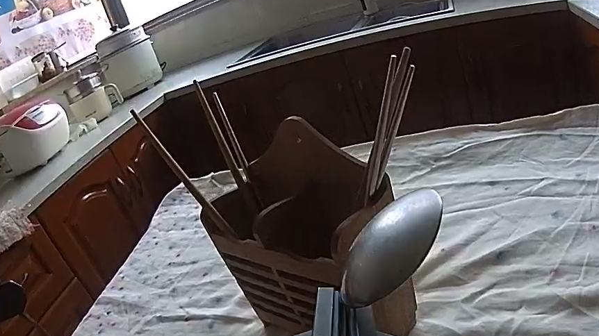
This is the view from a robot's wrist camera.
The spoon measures 18 millimetres across.
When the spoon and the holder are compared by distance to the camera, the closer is the spoon.
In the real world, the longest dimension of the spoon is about 37 millimetres.
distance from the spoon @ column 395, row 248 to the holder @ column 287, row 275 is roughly 217 millimetres
